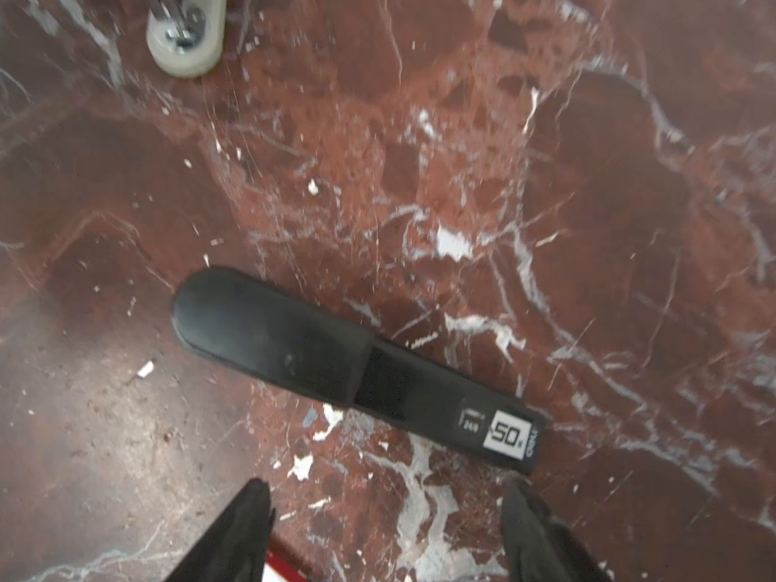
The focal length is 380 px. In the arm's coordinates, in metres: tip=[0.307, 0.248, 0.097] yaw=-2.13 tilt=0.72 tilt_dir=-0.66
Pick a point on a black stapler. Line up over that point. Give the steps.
Black stapler: at (340, 365)
Going straight down, the gripper lands at: (361, 443)
Error right in the image ≈ -0.010 m
Error up in the image ≈ 0.031 m
Image right, in the arm's axes = (cos(yaw), sin(yaw)) = (cos(-2.13), sin(-2.13)) = (-0.531, -0.848)
Image up, in the arm's axes = (-sin(yaw), cos(yaw)) = (0.848, -0.531)
Move = error right * image right + error up * image up = -0.010 * (-0.531, -0.848) + 0.031 * (0.848, -0.531) = (0.032, -0.008) m
Goal = tip + move = (0.307, 0.248) + (0.032, -0.008) = (0.339, 0.240) m
Distance to move = sqrt(0.032^2 + (-0.008)^2) = 0.033 m
Lined up before the move (within 0.02 m)? 0.033 >= 0.02, so no
